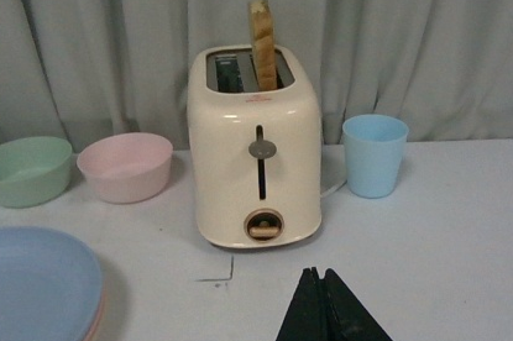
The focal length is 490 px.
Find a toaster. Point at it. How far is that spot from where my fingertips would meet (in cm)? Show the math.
Where the fingertips would meet: pixel (297, 278), depth ≈ 10.0 cm
Toaster: pixel (254, 137), depth ≈ 44.2 cm
Ahead = object depth - fingertip depth = 44.2 - 10.0 = 34.2 cm
Right of the fingertips ≈ -1.2 cm
Down from the fingertips ≈ -5.0 cm
Total distance = √(ahead² + right² + down²) = √(34.2² + (-1.2)² + (-5.0)²) = 34.6 cm
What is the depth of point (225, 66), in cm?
54.4
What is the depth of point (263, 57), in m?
0.487
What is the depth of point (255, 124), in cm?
43.9
